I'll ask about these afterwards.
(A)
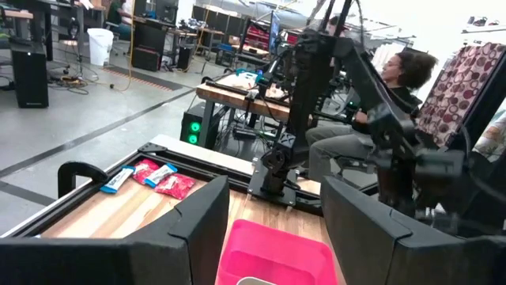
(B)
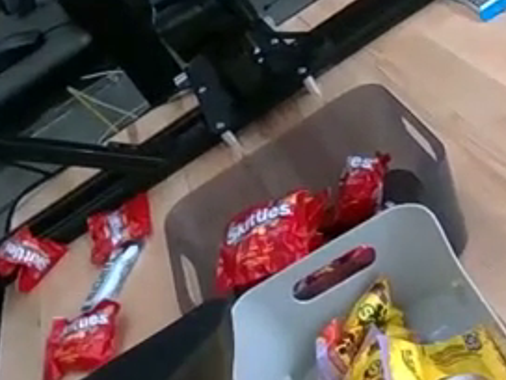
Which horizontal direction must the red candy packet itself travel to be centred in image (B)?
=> right
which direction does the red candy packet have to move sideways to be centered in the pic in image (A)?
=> right
